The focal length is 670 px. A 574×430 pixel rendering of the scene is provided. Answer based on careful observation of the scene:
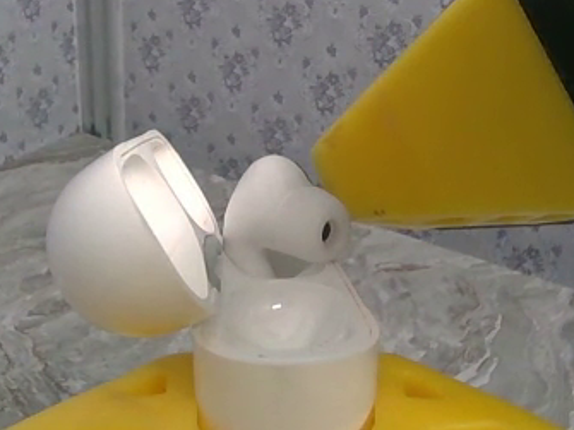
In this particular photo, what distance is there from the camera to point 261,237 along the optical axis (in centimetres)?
10.3

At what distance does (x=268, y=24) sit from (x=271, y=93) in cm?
7.6

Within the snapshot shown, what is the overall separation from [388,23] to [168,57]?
279mm

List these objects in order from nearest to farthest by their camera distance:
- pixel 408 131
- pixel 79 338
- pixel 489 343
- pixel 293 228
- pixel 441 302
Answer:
pixel 293 228
pixel 408 131
pixel 79 338
pixel 489 343
pixel 441 302

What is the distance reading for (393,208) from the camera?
0.415 feet

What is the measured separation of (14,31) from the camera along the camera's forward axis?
28.04 inches

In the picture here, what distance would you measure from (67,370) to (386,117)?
39.3 cm

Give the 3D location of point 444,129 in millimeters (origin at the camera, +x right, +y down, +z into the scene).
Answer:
(31, -17, 130)

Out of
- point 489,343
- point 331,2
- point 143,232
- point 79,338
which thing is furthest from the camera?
point 331,2

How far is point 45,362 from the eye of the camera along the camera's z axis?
46.8 centimetres

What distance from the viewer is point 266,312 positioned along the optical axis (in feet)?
0.265

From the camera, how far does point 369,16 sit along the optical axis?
0.654 m

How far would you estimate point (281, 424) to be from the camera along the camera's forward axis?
0.070 metres

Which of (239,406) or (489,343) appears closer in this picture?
(239,406)

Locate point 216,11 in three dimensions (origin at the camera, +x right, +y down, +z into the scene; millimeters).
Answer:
(-79, -228, 732)

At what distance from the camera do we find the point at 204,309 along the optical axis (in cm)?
7.5

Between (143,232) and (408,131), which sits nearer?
(143,232)

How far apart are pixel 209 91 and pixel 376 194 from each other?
67.9 centimetres

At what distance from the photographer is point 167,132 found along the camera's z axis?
2.751ft

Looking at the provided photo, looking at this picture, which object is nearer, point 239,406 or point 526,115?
point 239,406

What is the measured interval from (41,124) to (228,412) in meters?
0.785

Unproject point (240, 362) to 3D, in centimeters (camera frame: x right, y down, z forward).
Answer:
(-0.5, 1.5, 7.0)
